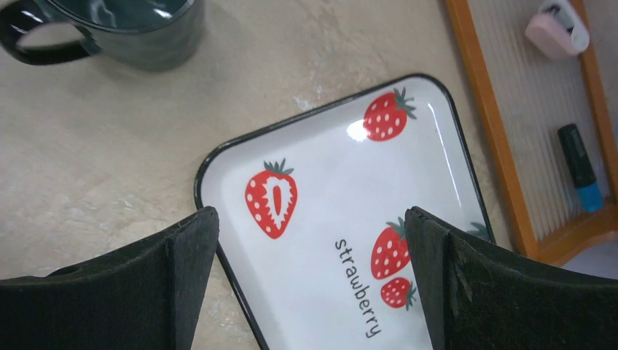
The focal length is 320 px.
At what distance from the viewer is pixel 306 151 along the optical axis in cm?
28.7

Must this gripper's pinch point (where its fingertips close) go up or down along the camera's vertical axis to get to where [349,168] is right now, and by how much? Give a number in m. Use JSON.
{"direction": "up", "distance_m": 0.027}

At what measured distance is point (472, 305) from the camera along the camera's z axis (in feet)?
0.282

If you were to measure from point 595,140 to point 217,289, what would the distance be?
1.564 ft

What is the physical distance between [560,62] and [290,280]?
1.311 feet

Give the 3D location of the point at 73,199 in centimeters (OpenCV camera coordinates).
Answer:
(-18.1, 1.4, 23.5)

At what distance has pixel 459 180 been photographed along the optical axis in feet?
1.101

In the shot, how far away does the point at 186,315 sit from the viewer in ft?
0.367

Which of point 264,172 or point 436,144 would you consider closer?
point 264,172

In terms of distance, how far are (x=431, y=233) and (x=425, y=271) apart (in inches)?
0.64

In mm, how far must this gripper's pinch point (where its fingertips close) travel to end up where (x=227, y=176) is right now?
136

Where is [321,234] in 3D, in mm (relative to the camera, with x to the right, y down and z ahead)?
(6, 50, 295)

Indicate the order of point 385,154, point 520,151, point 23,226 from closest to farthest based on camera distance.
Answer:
point 23,226 → point 385,154 → point 520,151

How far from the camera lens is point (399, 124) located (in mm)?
316

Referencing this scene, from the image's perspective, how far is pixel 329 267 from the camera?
0.983 ft

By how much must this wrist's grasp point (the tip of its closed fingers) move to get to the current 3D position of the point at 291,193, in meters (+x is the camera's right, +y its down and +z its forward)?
(-0.020, -0.003, 0.135)

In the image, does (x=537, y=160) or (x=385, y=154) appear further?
(x=537, y=160)

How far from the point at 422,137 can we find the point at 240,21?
0.204 m

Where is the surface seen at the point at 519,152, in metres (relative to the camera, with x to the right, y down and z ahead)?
(0.236, -0.032, 0.363)

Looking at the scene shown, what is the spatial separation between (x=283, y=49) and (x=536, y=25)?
271 millimetres

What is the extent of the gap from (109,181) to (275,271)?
0.500ft

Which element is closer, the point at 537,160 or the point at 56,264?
the point at 56,264

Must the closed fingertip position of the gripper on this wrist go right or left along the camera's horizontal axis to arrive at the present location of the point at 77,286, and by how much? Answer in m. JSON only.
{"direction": "left", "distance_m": 0.045}

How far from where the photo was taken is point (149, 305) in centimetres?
8.7

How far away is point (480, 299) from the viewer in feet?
0.268

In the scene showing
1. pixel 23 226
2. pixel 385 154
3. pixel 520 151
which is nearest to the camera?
pixel 23 226

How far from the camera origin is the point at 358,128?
11.90 inches
